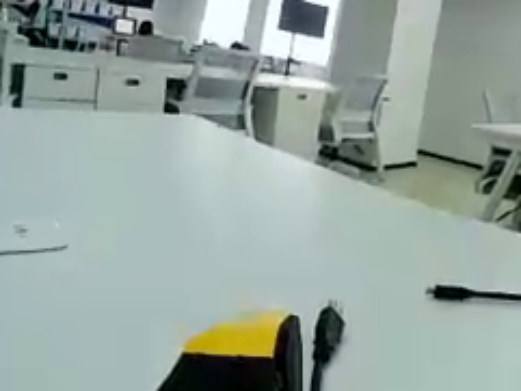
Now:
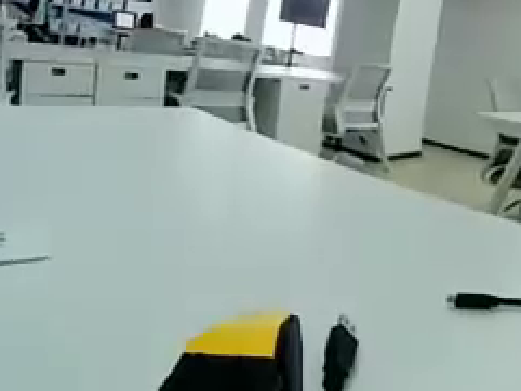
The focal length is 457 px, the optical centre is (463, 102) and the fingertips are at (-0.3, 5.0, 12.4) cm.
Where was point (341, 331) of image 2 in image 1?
[329, 313]
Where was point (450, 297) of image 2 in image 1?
[429, 289]
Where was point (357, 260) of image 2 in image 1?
[352, 260]
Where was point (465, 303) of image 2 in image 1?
[443, 295]
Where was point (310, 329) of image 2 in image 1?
[307, 317]
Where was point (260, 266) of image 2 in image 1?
[259, 268]
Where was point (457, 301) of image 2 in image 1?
[435, 293]
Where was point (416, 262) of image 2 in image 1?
[406, 262]
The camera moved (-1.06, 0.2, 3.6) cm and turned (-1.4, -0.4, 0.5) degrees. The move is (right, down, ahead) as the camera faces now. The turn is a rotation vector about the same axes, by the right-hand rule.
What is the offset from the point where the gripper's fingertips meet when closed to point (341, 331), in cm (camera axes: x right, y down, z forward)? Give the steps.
Match in image 1: (329, 313)
Lens distortion: noticeable, but triangulation still works here
With the camera's turn undone = (329, 313) rotated by (1.4, 0.4, -0.5) degrees = (336, 300)
Shift in y = 300 - 331 = -31 px
Pixels from centre = 300 - 102 = 198 px
Depth = (focal length * move down - pixels from centre * move ahead) / shift = (457 * 0.2 - 198 * 3.6) / (-31) = (91.4 - 712.8) / (-31) = -621.4 / (-31) = 20.0 cm
Right of the camera ≈ -6.1 cm
Down from the camera ≈ 11.3 cm
From the fingertips = (right, down, depth) - fingertips = (-6.1, 11.3, 20.0) - (-0.3, 5.0, 12.4) = (-5.8, 6.3, 7.6) cm
Would closing now pinch that exact spot? no
